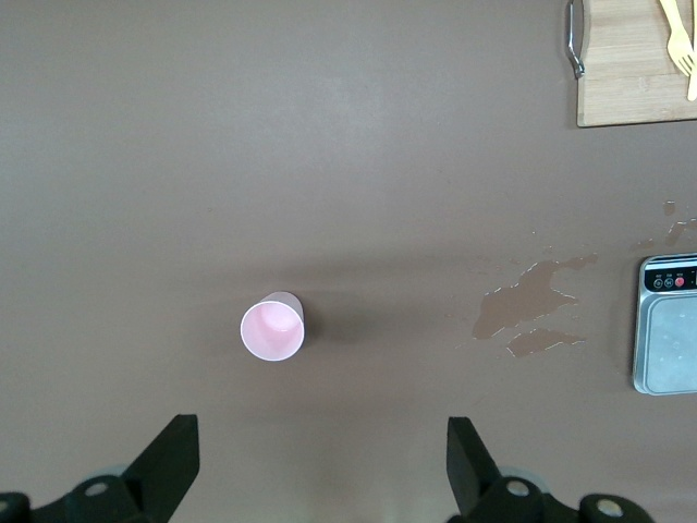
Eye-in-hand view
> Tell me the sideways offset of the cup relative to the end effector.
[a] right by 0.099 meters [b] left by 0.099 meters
b
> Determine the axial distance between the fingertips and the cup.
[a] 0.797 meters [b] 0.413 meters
b
